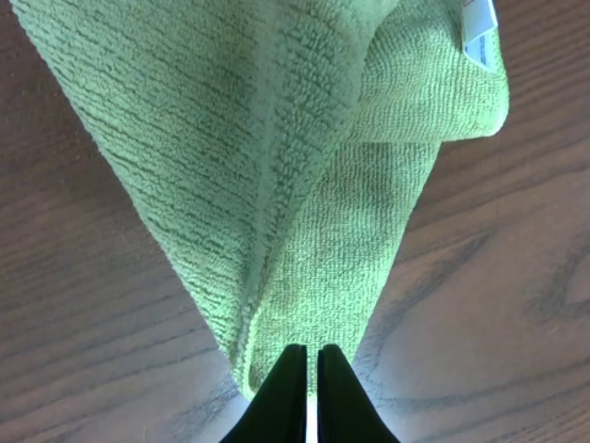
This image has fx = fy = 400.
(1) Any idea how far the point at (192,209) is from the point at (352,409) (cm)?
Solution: 9.7 cm
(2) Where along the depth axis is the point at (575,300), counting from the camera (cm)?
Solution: 17.9 cm
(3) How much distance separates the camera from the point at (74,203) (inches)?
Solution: 6.3 in
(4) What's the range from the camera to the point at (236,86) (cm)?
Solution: 14.3 cm
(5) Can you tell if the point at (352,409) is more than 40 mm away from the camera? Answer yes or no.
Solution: yes
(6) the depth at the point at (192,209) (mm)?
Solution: 142 mm
